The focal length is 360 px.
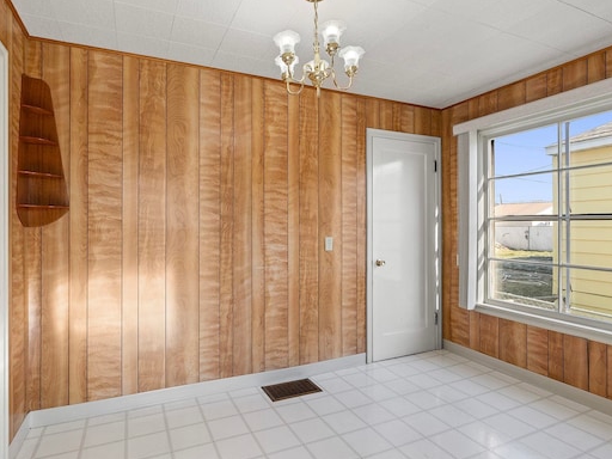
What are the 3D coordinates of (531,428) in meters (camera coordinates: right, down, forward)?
(1.43, 1.27, 2.43)

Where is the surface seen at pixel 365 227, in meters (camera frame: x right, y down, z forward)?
(0.54, -0.02, 3.45)

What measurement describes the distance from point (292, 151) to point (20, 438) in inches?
105

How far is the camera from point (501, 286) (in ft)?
11.4

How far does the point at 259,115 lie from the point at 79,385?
236cm

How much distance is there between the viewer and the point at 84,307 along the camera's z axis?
235 cm

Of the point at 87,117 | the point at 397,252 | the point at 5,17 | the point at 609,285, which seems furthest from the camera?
the point at 397,252

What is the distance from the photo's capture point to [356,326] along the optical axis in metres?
3.41

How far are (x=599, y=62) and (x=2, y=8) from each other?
12.1ft

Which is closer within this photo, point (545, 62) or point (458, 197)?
point (545, 62)

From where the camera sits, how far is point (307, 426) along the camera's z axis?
2362 millimetres

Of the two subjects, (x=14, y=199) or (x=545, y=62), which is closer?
(x=14, y=199)

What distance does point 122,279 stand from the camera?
2445 millimetres

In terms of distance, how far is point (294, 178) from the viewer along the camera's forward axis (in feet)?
10.1

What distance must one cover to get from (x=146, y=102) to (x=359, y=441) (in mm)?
2639

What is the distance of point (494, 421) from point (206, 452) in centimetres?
187

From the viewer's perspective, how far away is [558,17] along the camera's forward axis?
219 cm

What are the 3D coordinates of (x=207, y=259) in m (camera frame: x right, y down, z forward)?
(-0.76, 0.23, 2.73)

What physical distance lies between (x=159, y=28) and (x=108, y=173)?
999 millimetres

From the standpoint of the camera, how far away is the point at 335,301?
10.8ft

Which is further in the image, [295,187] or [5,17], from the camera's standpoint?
[295,187]

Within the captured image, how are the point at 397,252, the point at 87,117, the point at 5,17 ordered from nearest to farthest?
the point at 5,17, the point at 87,117, the point at 397,252

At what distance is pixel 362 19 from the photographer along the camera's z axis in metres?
2.13
